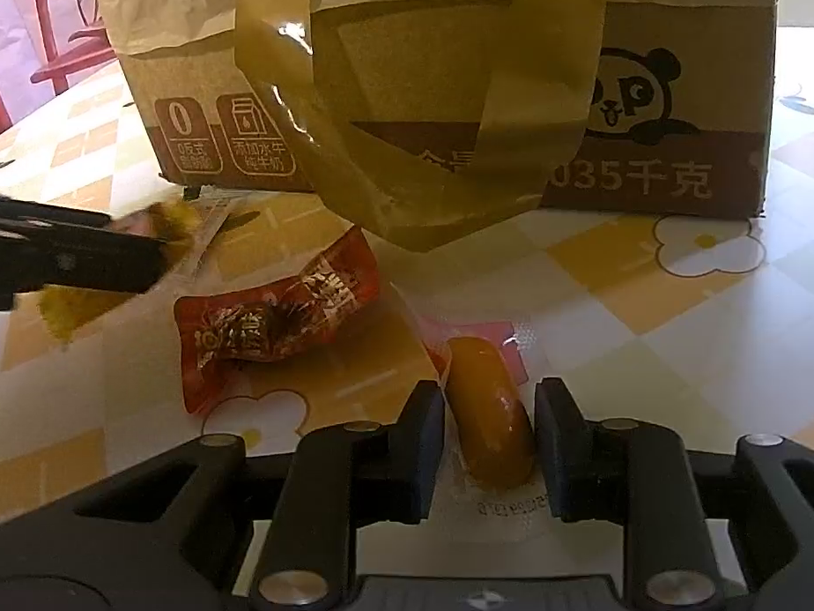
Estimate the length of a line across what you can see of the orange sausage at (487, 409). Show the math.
Actual size: about 3.5 cm
Edge pixels: (467, 337), (510, 487)
Apparent size = sqrt((510 - 467)^2 + (487 - 337)^2) = 156 px
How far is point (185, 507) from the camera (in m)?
0.068
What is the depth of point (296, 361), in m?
0.204
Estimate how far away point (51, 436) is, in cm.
18.6
